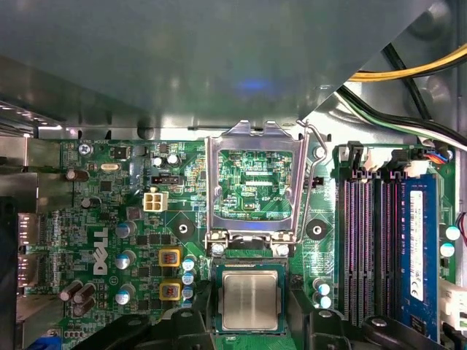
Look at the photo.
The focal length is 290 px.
Which is further into the scene, the socket near column 252, row 271 or the surface at column 158, row 336? Use a full sentence.
=> As for the socket near column 252, row 271 and the surface at column 158, row 336, the farther away is the socket near column 252, row 271.
In three-dimensional space, how far apart are the surface at column 457, row 112 and the green motherboard near column 110, row 218? No need to be exact. Use a full sentence.
=> The direct distance between the surface at column 457, row 112 and the green motherboard near column 110, row 218 works out to 22 centimeters.
Work out whether the surface at column 457, row 112 or the surface at column 200, row 90 is the more distant one. Use a full sentence.
=> Of the surface at column 457, row 112 and the surface at column 200, row 90, the camera is farther from the surface at column 457, row 112.
In three-dimensional space, how far apart are the surface at column 316, row 285 and the surface at column 349, row 175? No need to be exact. Use a full sentence.
=> The estimated distance from the surface at column 349, row 175 to the surface at column 316, row 285 is 6 centimeters.
